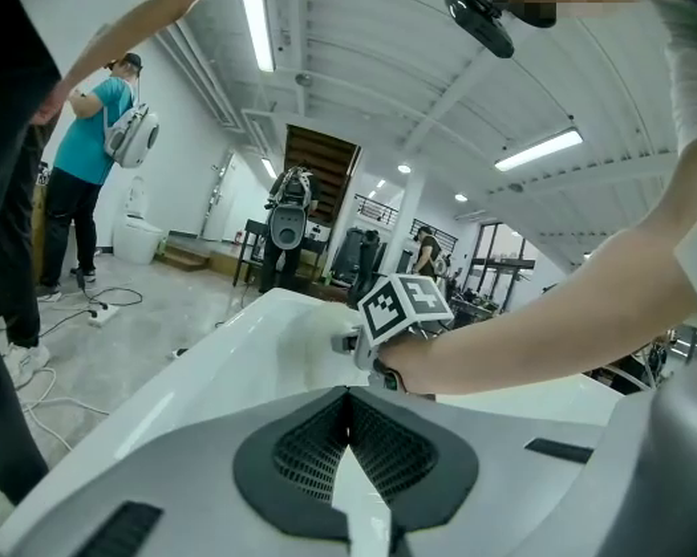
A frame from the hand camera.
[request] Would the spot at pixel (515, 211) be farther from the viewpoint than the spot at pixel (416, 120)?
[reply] Yes
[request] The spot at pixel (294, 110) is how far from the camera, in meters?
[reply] I'd estimate 2.51 m.
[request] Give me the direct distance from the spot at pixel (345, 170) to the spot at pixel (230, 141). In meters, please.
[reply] Close to 2.49 m.
